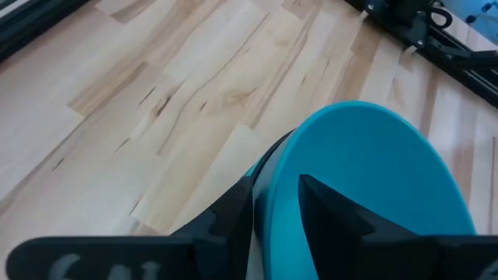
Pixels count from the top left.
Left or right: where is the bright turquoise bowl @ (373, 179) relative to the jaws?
right
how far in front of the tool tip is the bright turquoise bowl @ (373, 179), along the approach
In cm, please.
5.9 cm
